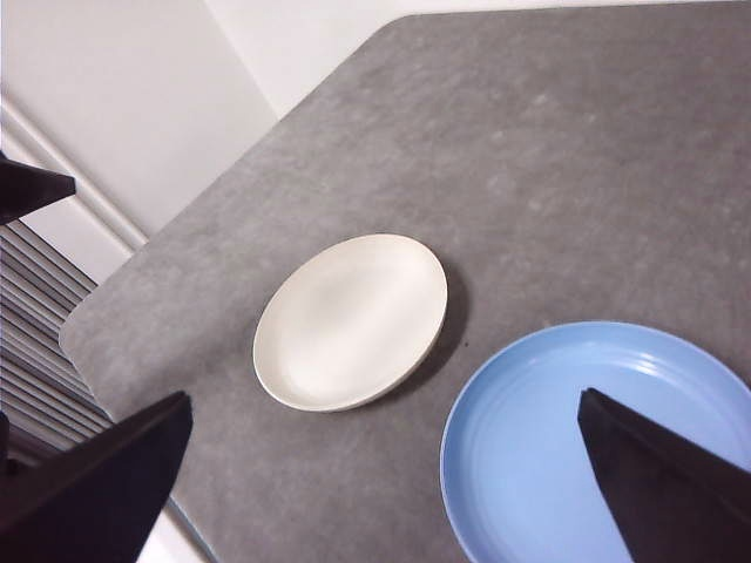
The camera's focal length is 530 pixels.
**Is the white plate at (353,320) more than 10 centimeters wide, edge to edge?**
yes

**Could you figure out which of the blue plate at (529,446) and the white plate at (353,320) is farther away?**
the white plate

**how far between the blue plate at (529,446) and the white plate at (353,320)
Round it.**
roughly 0.21 meters

